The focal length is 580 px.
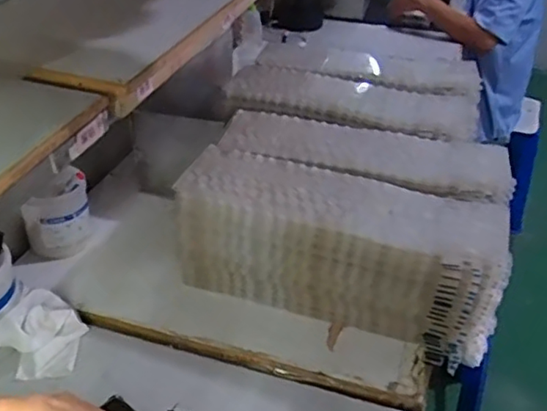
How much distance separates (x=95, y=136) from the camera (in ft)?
1.906

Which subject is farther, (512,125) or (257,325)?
(512,125)

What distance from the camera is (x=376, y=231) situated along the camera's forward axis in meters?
0.738

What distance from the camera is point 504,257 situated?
67.7 cm

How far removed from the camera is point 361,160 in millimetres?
892

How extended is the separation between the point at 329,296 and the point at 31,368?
1.316ft

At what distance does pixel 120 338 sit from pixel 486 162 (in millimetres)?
589

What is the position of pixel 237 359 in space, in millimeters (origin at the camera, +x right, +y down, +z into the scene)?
(-48, 206, 779)

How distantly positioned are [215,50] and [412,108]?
23.68 inches

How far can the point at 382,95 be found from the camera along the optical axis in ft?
3.621

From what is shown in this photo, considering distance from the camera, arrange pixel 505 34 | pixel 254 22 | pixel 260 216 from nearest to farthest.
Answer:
pixel 260 216
pixel 254 22
pixel 505 34

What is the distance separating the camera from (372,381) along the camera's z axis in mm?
748

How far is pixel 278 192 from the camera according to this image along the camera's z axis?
0.795m

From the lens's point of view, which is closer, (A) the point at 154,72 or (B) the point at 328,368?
(A) the point at 154,72

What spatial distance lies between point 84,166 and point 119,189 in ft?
0.266

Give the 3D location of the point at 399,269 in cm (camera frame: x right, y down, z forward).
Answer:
(15.8, 8.0, 72.4)

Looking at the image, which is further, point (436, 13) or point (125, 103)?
point (436, 13)

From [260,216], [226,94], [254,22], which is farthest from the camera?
[254,22]

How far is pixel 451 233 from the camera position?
2.426 ft

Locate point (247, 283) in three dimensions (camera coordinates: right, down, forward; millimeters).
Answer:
(-38, 113, 839)

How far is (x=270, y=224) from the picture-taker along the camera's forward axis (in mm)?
762

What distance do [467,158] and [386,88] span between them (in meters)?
0.285

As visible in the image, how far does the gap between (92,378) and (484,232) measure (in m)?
0.528
